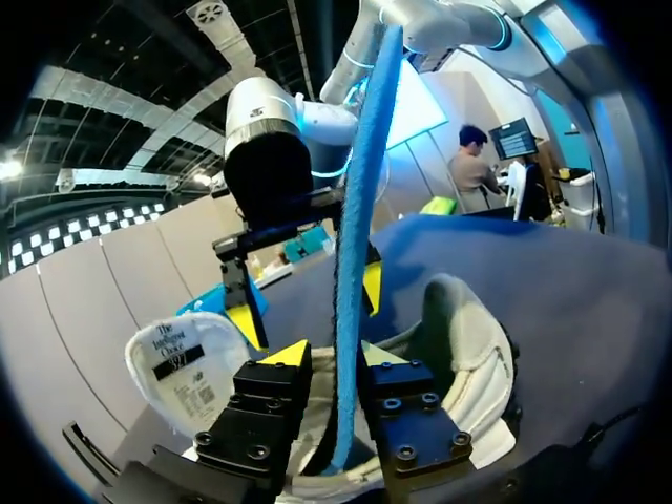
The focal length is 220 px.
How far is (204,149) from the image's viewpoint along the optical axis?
4938 millimetres

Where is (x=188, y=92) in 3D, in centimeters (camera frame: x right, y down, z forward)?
(-297.9, -335.0, 283.6)

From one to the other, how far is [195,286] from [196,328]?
8.522 ft

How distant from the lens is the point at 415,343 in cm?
11.9

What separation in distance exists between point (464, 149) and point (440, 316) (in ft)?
6.100

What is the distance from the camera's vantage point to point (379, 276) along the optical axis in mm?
165

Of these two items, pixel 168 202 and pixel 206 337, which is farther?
pixel 168 202

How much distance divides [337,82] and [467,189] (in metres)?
1.440

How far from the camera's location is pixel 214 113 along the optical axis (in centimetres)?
404.0

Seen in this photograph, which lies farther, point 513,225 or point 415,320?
point 513,225

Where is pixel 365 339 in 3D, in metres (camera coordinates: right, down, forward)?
(0.043, 0.113, 0.287)

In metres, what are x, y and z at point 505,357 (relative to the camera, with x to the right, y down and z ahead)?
(0.083, 0.049, 0.075)

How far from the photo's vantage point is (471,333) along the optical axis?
0.244 feet

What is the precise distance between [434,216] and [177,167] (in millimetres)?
6831

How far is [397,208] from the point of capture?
6.834ft

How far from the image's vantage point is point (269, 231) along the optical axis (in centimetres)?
18.6

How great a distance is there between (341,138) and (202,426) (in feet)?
1.189

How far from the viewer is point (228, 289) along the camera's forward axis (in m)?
0.166

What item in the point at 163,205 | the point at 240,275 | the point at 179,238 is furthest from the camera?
the point at 163,205

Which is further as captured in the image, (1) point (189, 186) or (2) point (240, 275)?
(1) point (189, 186)

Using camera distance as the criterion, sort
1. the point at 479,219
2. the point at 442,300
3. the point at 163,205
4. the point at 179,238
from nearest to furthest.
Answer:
the point at 442,300
the point at 479,219
the point at 179,238
the point at 163,205

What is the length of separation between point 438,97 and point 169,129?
520.3 centimetres

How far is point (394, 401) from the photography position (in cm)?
6.0
